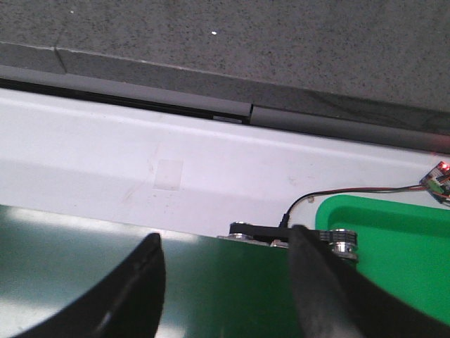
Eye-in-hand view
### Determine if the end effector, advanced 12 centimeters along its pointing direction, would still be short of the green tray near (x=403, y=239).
yes

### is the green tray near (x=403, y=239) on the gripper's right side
yes

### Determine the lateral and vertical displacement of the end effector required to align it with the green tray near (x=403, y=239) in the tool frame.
right 19.7 centimeters, down 14.6 centimeters

